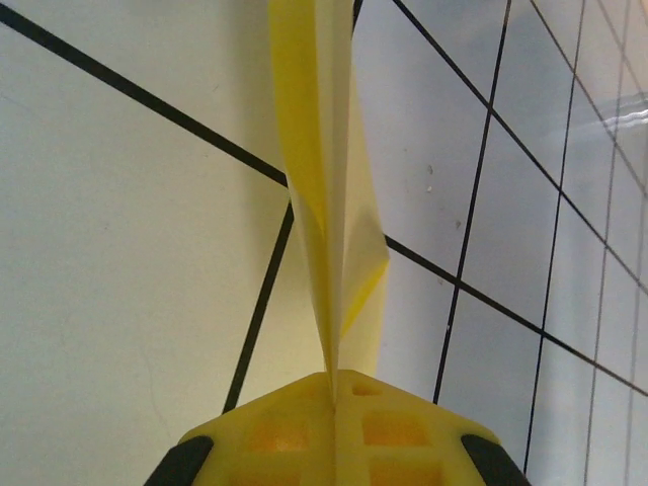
<question>Depth estimate for the point at (303, 177), please.</question>
<answer>approximately 0.130 m</answer>
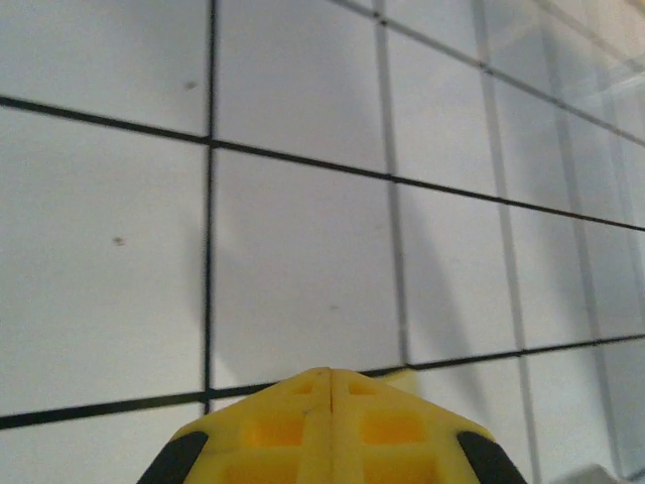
<question>Depth estimate for the point at (444, 70), please.</question>
<answer>approximately 0.262 m</answer>
